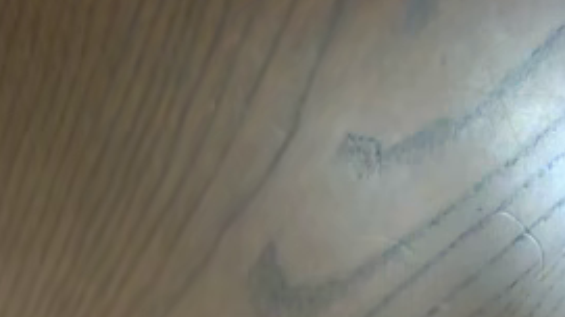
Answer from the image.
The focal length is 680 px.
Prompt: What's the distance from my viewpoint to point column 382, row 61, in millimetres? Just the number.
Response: 220

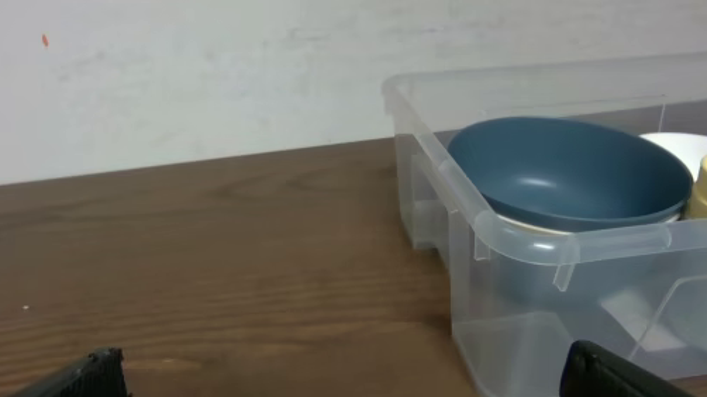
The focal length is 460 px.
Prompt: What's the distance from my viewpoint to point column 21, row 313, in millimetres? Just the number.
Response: 354

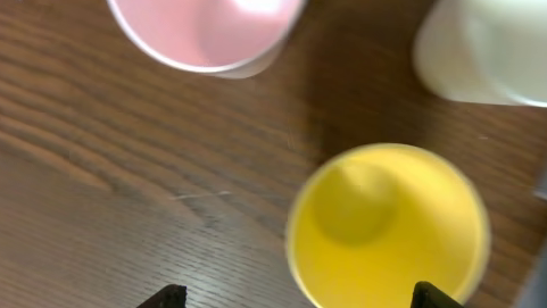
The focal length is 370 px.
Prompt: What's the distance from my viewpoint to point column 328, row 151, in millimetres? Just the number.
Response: 224

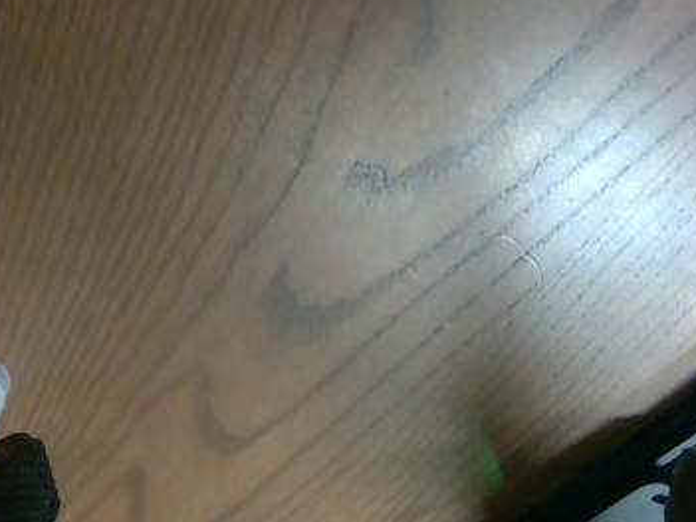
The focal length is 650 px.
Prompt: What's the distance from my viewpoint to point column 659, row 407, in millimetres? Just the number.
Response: 316

